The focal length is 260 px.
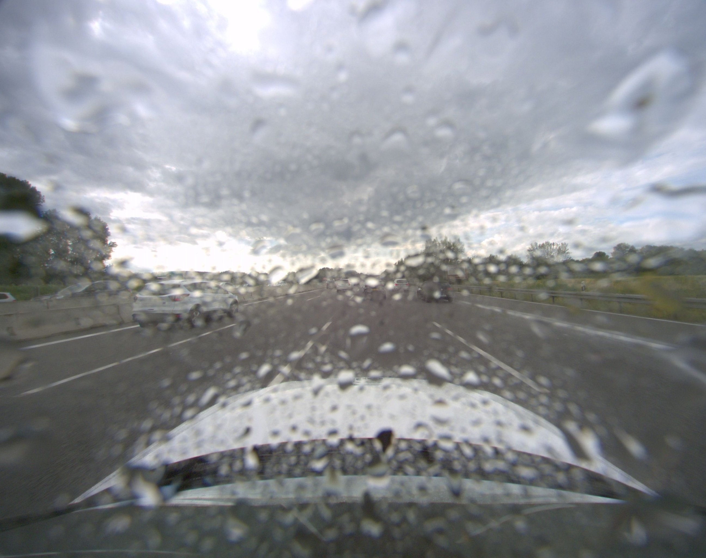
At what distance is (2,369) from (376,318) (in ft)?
29.7

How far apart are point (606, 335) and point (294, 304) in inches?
592

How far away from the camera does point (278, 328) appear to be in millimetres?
8461

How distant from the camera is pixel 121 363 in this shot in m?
5.18

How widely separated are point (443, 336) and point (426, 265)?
155 ft

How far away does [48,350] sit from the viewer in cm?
620

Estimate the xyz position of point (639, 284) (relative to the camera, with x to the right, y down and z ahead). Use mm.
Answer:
(23901, 629, 22389)

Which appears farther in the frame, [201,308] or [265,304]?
[265,304]

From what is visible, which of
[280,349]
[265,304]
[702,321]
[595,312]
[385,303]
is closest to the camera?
[280,349]

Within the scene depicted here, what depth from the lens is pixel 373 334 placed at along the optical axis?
727cm

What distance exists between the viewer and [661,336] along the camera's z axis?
249 inches

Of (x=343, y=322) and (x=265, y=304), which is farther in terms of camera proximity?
(x=265, y=304)

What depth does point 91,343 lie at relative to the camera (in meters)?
6.65

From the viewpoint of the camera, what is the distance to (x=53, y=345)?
6510 millimetres

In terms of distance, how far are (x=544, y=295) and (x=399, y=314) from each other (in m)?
11.9

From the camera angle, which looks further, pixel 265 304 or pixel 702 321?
pixel 265 304

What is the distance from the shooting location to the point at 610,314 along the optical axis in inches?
398

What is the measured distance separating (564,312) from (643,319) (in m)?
2.31

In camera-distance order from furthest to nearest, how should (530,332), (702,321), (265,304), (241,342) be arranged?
1. (265,304)
2. (702,321)
3. (530,332)
4. (241,342)

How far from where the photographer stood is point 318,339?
6846 millimetres

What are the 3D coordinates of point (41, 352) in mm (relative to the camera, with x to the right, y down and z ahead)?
(-7200, 1696, 6004)

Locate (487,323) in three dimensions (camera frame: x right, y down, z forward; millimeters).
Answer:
(4358, 1503, 8849)

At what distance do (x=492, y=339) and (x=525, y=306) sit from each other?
27.5 feet
